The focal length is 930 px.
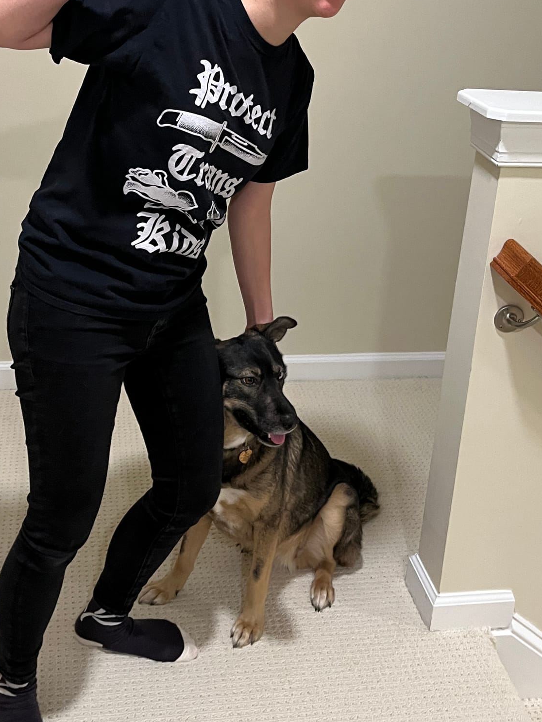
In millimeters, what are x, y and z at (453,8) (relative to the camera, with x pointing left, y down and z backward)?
(-508, -978, -2511)

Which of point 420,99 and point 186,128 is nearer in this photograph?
point 186,128

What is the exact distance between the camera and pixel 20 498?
227 centimetres

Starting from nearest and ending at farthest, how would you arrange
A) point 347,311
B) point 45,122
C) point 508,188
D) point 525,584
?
point 508,188 < point 525,584 < point 45,122 < point 347,311

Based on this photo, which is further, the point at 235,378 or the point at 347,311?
the point at 347,311

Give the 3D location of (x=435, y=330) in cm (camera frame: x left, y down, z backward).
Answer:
(-52, -10, -297)

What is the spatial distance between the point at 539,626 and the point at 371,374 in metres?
1.10

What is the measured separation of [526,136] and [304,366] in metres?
1.42

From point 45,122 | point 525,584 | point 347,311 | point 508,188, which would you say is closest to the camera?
point 508,188

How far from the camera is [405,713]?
180cm

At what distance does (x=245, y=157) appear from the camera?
4.49 feet

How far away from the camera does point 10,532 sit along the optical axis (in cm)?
216

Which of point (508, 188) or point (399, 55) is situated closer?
point (508, 188)

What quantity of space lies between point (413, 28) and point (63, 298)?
161 centimetres

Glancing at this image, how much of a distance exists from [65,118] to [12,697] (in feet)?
4.78

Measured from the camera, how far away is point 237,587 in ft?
6.79

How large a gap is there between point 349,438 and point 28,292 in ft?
4.79

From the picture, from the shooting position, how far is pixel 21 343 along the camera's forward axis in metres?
1.36

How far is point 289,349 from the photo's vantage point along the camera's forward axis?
2890 mm

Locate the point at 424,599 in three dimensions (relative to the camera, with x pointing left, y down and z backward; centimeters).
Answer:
(-32, 49, -201)

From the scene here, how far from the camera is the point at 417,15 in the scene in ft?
8.20

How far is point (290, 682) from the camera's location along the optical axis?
6.04 feet

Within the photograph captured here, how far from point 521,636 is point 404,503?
48 cm
